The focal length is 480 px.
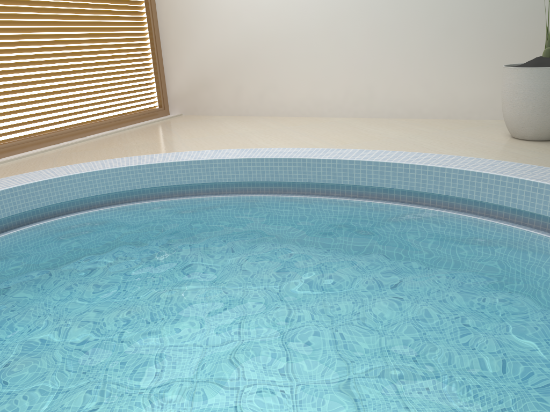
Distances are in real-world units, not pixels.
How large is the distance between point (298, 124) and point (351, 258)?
3.27 metres

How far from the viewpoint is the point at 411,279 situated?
2.53 m

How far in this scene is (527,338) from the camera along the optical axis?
1.99m

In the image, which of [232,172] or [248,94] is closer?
[232,172]

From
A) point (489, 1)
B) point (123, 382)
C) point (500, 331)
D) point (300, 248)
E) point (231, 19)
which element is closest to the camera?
point (123, 382)

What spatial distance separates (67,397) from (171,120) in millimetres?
5218

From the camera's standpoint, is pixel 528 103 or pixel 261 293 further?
pixel 528 103

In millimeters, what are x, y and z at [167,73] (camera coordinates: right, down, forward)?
(-1568, -1946, 6972)

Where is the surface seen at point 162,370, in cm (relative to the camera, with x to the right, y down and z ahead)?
(-46, 67, 193)

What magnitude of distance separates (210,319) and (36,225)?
6.83 feet

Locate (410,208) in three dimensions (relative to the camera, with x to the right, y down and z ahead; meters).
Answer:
(1.01, 0.02, 3.53)

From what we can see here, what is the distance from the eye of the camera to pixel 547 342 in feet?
6.43

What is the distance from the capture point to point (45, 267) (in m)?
2.92

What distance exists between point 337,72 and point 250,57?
1.22 m

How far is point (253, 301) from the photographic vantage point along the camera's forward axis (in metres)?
2.40

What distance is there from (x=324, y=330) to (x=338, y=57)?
4.45m

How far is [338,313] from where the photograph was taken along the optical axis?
2.26 m

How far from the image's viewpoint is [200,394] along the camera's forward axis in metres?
1.78

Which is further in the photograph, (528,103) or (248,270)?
(528,103)

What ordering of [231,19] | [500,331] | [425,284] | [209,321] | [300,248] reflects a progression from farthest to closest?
[231,19] → [300,248] → [425,284] → [209,321] → [500,331]

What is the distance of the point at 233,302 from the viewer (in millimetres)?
2397

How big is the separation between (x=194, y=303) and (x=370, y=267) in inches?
39.1

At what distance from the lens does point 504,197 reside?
3.10 meters
